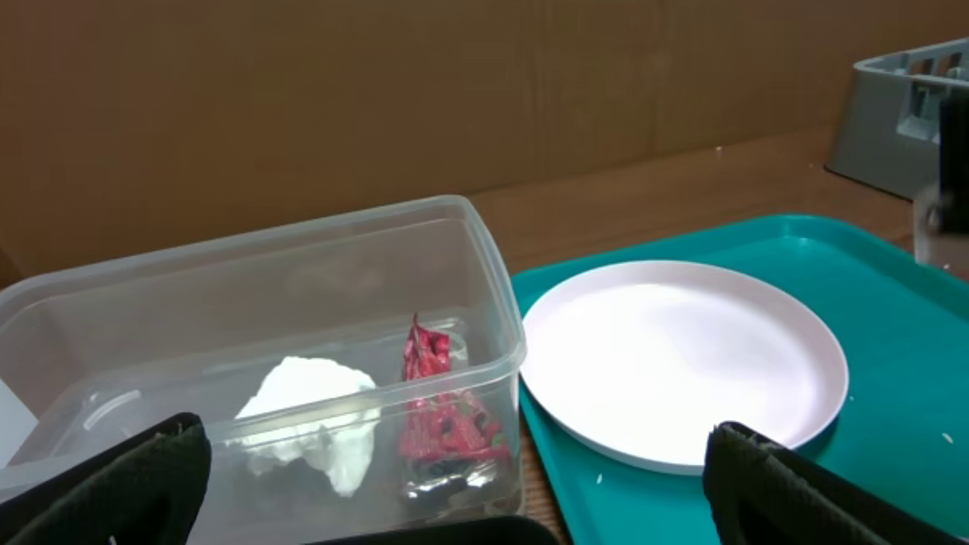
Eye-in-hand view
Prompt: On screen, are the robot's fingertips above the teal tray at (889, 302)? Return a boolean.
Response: False

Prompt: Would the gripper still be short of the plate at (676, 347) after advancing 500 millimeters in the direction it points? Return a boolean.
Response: False

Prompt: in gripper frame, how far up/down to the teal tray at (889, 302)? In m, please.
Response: Down 0.108 meters

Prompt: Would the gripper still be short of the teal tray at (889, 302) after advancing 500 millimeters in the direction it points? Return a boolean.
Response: False

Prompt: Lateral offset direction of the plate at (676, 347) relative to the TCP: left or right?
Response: Right

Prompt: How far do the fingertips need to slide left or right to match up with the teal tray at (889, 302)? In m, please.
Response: Right 0.293 meters

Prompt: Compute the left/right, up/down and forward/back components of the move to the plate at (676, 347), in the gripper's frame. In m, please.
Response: Right 0.142 meters; down 0.128 meters; forward 0.207 meters

